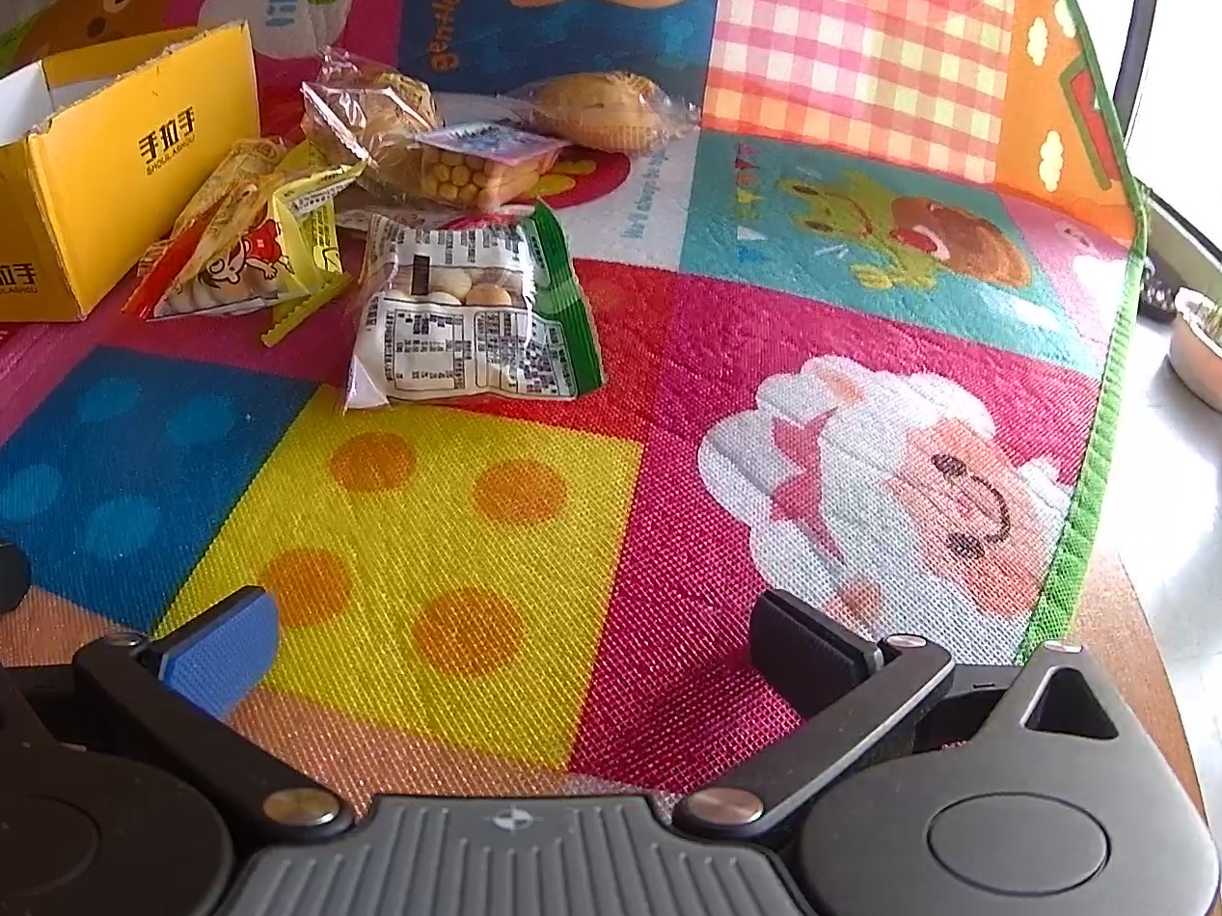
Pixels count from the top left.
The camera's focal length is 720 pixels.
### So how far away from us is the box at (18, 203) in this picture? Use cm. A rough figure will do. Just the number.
20

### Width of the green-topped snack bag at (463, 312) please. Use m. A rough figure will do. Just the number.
0.07

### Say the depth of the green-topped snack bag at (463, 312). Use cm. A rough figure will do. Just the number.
20

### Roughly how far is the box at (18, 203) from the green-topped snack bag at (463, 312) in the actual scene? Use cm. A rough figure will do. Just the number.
17

